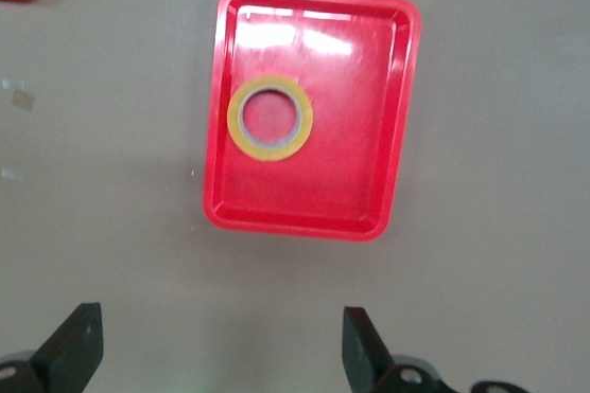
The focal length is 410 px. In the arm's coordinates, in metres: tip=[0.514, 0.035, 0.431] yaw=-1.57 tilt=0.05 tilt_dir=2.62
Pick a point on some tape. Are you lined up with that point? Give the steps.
Tape: at (265, 152)
Going straight down, the gripper lands at: (249, 160)
Gap right in the image ≈ 0.023 m
Gap up in the image ≈ 0.018 m
Image right, in the arm's axes = (cos(yaw), sin(yaw)) = (cos(-1.57), sin(-1.57)) = (0.001, -1.000)
Image up, in the arm's axes = (-sin(yaw), cos(yaw)) = (1.000, 0.001)
Move = gap right × image right + gap up × image up = 0.023 × (0.001, -1.000) + 0.018 × (1.000, 0.001) = (0.018, -0.023) m
New position = tip + move = (0.514, 0.035) + (0.018, -0.023) = (0.532, 0.012) m
Length of the move = √(0.018² + (-0.023)²) = 0.029 m
Lined up (within 0.02 m)? 0.029 ≥ 0.02, so no
